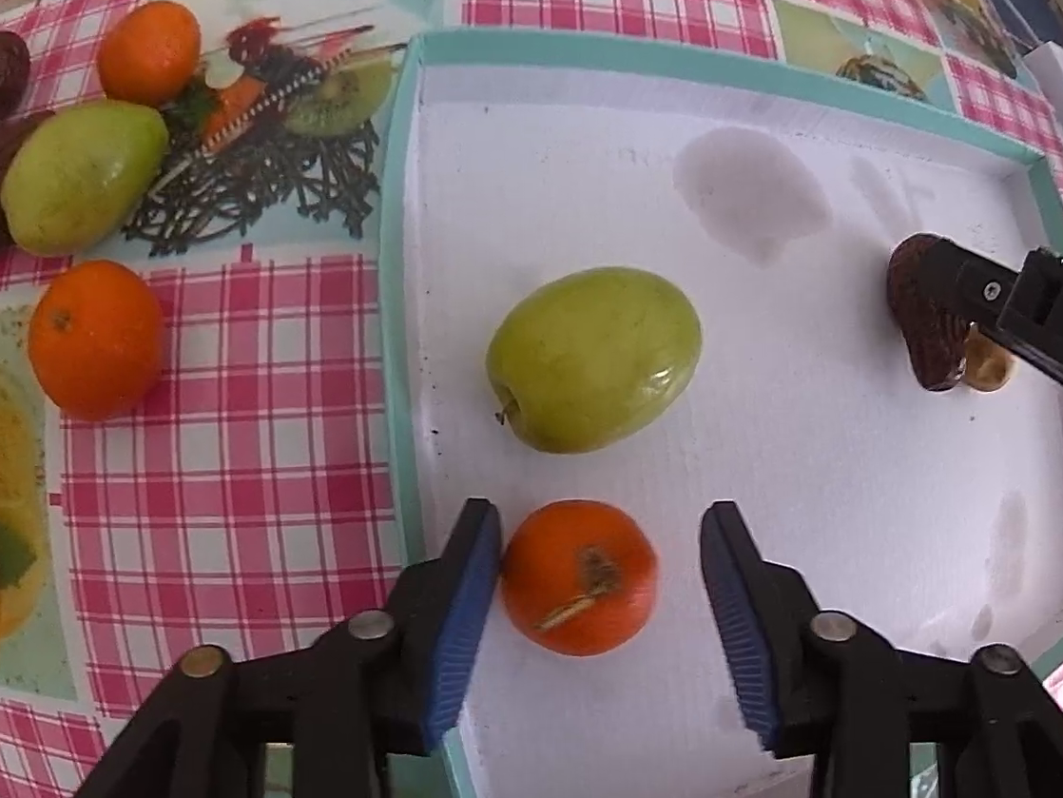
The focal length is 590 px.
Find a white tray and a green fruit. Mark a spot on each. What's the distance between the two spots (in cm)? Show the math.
White tray: pixel (613, 779), depth ≈ 12.7 cm
Green fruit: pixel (603, 345), depth ≈ 11.2 cm
Offset across the image ≈ 11.5 cm
Depth offset = 12.7 - 11.2 = 1.5 cm
Straight-line distance = sqrt(offset across the image^2 + depth offset^2) = sqrt(11.5^2 + 1.5^2) = 11.6 cm
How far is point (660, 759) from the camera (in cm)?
13.2
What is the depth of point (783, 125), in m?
0.185
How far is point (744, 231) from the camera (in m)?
0.172
